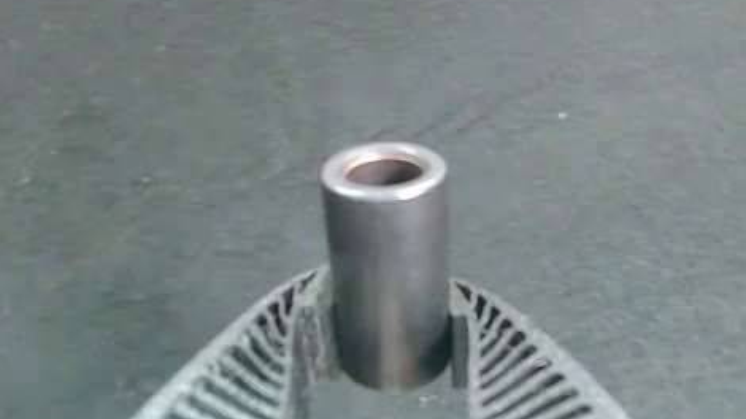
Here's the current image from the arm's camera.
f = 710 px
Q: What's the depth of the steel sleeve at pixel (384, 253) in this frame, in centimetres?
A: About 11.0 cm.
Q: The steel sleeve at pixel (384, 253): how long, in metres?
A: About 0.042 m.
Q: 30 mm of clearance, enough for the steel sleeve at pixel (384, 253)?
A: Yes.
